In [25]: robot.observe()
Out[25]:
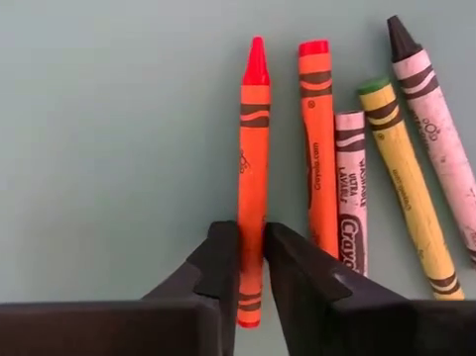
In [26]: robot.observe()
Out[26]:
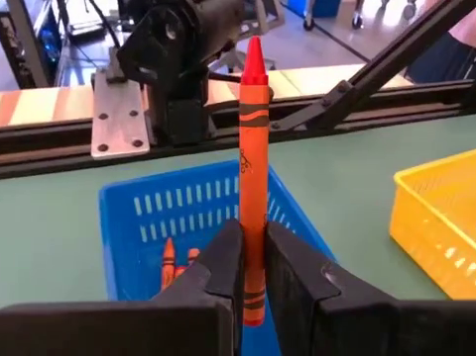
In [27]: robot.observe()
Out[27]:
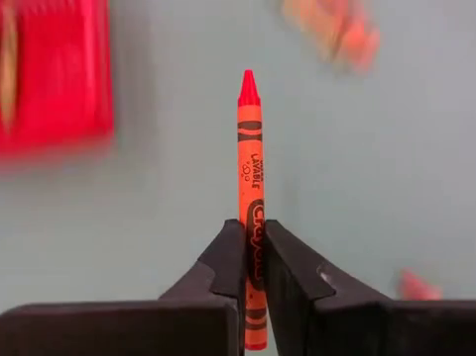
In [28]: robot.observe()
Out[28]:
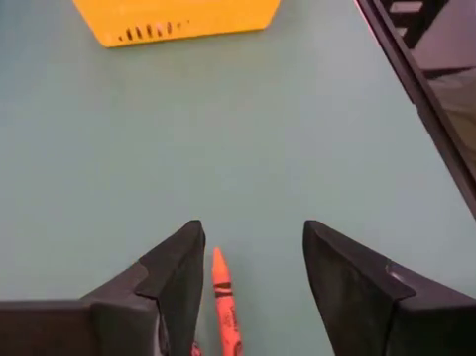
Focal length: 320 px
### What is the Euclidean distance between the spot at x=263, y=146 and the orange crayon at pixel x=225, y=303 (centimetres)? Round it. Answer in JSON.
{"answer_cm": 10}

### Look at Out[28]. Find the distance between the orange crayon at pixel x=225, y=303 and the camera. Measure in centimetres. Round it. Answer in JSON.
{"answer_cm": 14}

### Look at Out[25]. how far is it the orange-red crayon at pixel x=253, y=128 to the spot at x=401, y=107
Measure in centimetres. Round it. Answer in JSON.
{"answer_cm": 5}

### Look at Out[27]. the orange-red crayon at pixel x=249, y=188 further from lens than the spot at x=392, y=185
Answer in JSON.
{"answer": false}

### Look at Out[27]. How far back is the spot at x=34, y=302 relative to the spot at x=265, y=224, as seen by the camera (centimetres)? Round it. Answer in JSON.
{"answer_cm": 7}

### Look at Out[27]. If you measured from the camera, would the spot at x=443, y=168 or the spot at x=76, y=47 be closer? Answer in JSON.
{"answer": "spot at x=443, y=168"}

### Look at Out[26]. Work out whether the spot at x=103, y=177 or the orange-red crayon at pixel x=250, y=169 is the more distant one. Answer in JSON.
{"answer": "spot at x=103, y=177"}

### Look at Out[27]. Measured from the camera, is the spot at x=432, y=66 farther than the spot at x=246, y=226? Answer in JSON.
{"answer": true}

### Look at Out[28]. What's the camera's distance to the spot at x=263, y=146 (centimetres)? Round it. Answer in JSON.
{"answer_cm": 21}

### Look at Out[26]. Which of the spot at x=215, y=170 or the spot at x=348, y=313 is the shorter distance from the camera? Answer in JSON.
{"answer": "spot at x=348, y=313"}

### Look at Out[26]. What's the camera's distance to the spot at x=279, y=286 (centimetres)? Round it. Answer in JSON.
{"answer_cm": 8}

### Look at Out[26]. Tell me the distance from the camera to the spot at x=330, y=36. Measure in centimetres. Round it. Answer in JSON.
{"answer_cm": 289}

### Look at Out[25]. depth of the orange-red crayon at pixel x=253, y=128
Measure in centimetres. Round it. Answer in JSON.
{"answer_cm": 9}

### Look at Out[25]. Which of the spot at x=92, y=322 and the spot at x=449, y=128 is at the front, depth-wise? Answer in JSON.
{"answer": "spot at x=92, y=322"}

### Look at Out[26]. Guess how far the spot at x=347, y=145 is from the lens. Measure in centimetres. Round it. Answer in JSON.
{"answer_cm": 34}

